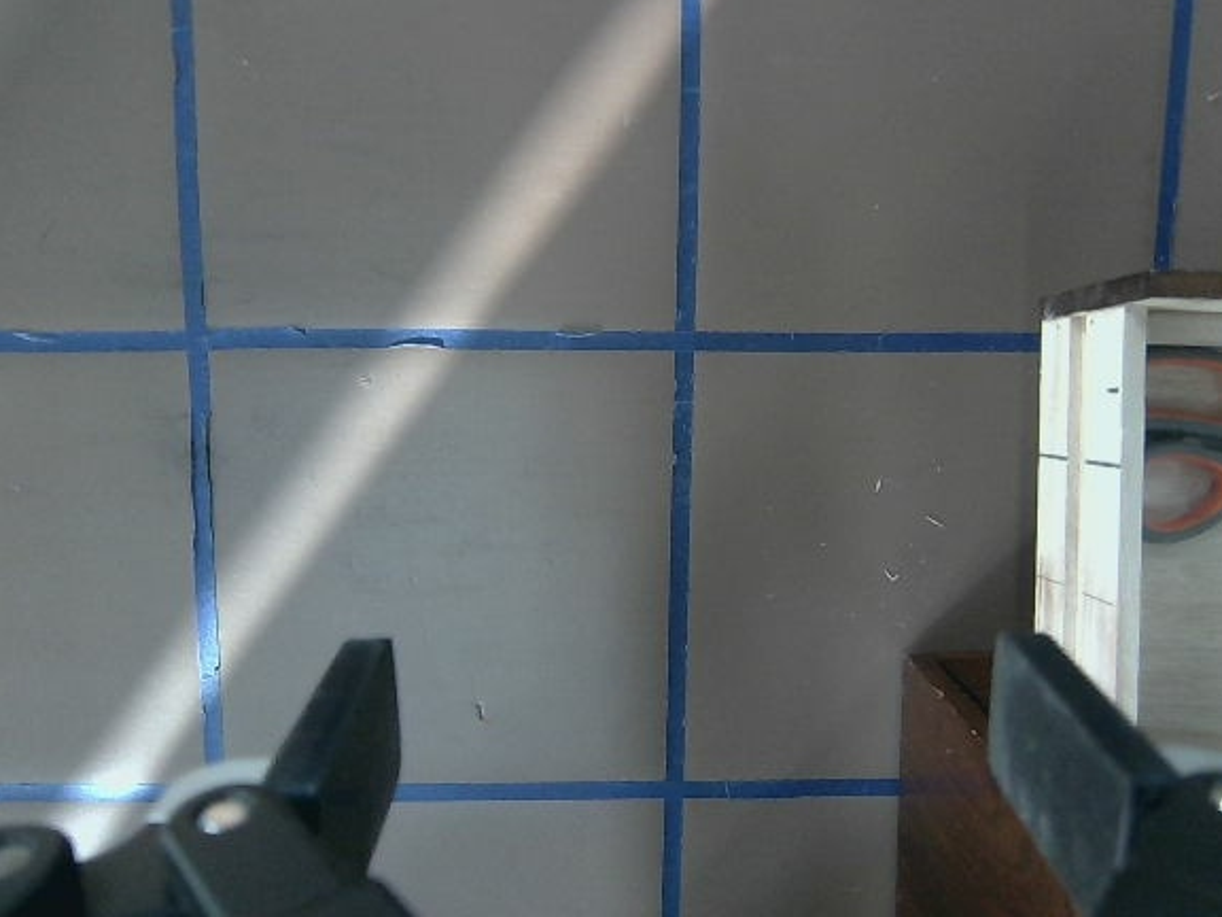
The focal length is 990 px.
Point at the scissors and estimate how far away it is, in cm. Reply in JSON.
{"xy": [1212, 408], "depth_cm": 38.8}
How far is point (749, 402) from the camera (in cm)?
49.4
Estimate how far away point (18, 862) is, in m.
0.088
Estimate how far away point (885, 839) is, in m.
0.528
